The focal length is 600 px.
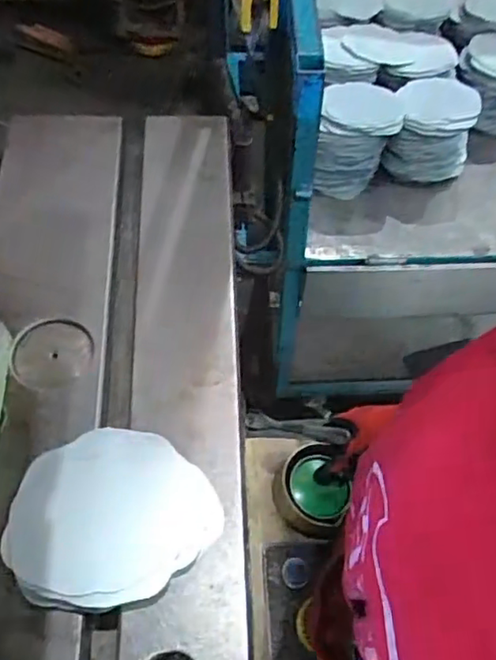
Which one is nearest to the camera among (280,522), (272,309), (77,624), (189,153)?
(77,624)

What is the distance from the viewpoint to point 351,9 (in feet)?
3.88

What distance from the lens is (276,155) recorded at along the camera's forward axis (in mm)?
865

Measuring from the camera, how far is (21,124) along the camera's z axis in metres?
0.81

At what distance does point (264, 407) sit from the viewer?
176.8 centimetres

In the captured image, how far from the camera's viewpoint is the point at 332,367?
5.112 feet

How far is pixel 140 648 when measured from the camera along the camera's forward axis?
490mm

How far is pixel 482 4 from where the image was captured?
116.4cm

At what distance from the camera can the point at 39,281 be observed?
0.69m

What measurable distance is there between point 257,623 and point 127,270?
432mm

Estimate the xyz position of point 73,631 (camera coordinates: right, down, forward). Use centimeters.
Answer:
(-14.9, 25.9, 50.1)

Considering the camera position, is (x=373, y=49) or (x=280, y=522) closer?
(x=280, y=522)

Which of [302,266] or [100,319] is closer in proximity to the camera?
[100,319]

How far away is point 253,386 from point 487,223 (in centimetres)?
87.9

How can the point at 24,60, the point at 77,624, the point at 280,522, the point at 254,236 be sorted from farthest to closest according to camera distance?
1. the point at 24,60
2. the point at 254,236
3. the point at 280,522
4. the point at 77,624

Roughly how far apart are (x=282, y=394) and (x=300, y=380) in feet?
0.22

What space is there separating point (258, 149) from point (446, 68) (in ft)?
1.72

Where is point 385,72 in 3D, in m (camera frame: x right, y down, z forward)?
(0.254, -0.471, 1.136)

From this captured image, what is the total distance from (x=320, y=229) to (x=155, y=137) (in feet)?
1.44

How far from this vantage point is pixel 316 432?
0.66 meters

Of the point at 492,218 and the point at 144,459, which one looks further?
the point at 492,218

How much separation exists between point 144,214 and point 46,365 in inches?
11.07

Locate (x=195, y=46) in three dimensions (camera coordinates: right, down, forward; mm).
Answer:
(-204, -1110, 2451)
